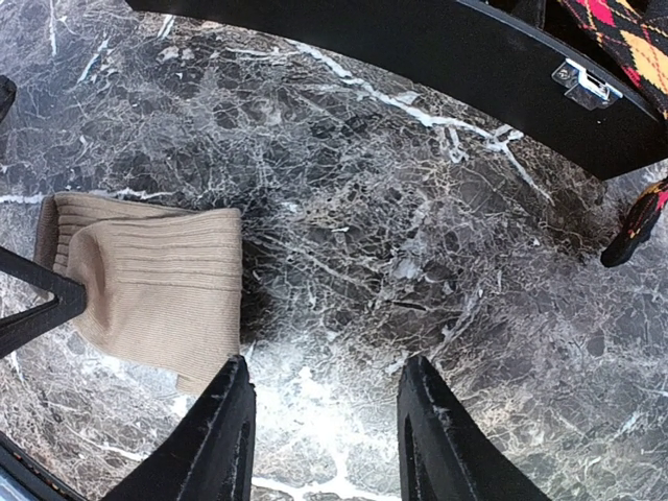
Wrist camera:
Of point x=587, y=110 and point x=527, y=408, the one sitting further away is point x=527, y=408.
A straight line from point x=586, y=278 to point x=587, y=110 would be 0.100m long.
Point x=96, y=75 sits 0.201m from the camera.
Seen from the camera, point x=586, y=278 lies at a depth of 0.174m.
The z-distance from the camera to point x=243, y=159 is 0.190m.
